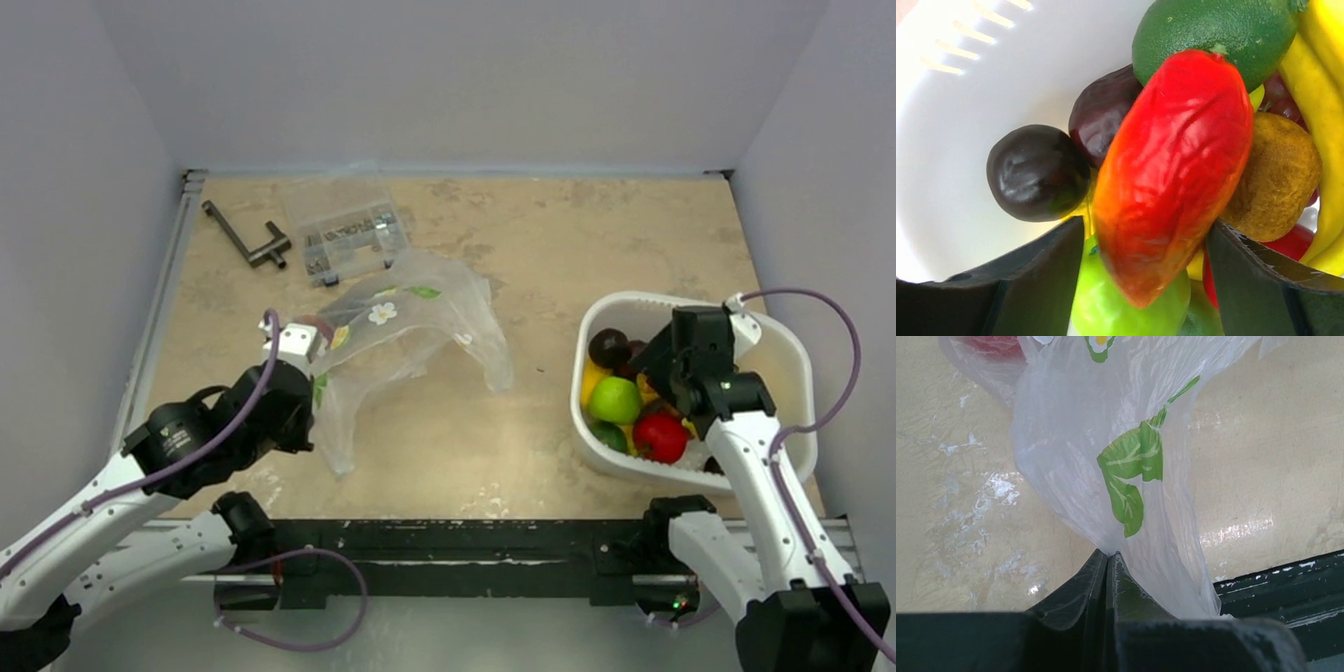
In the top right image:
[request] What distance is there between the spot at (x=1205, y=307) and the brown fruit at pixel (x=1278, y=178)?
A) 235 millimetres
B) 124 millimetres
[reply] B
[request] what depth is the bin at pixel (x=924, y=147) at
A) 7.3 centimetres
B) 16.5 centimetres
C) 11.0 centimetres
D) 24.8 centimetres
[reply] B
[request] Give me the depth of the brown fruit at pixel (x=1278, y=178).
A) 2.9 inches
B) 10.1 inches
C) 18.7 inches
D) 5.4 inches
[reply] D
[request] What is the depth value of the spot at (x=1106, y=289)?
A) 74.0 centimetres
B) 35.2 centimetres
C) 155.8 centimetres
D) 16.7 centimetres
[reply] D
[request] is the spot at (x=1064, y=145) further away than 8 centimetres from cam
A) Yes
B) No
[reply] A
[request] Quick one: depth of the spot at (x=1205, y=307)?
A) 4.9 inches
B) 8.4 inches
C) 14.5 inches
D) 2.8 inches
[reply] B
